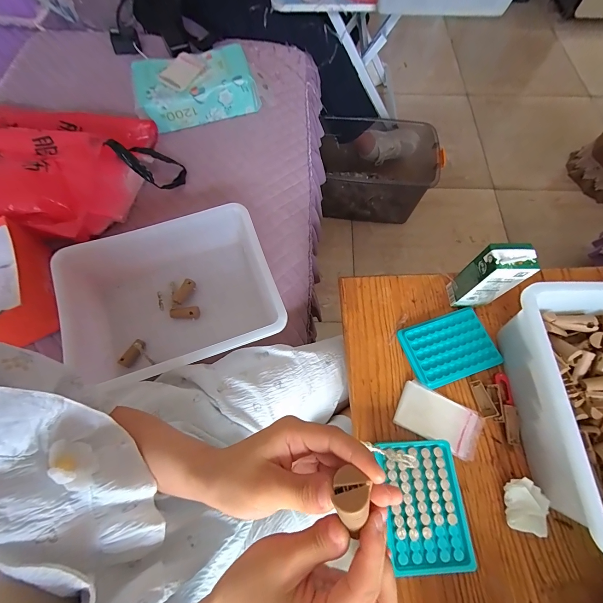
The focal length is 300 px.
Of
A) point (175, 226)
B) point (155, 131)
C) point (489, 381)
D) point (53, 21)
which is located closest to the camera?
point (489, 381)

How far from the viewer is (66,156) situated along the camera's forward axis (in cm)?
55.1

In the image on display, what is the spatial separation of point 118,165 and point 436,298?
2.120 feet

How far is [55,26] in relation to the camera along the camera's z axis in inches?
34.24

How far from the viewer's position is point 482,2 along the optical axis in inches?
34.01

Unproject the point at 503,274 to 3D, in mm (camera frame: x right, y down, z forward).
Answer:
(259, -35, 386)

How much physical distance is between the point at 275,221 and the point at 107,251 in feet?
1.07

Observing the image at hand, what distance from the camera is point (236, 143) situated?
72.9 centimetres

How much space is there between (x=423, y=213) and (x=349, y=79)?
1.854 ft

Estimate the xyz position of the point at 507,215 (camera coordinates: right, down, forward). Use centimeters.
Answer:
(84.8, -35.5, 123.2)

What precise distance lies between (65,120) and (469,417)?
94.6cm

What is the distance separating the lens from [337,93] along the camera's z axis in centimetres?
111.4

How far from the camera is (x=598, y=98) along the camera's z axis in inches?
59.94

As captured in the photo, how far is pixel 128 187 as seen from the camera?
63.0cm

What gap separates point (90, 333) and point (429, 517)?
0.66 m

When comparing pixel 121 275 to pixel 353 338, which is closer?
pixel 353 338

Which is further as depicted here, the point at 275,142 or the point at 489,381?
the point at 275,142

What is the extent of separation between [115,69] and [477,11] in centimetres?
108.6

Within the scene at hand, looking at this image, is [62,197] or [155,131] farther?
[155,131]

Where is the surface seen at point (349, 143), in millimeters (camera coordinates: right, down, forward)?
(192, -635, 1206)

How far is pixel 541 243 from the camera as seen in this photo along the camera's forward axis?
47.11 inches

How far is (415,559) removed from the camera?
1.120 ft

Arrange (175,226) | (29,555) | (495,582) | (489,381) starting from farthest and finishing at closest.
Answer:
(175,226) → (489,381) → (495,582) → (29,555)
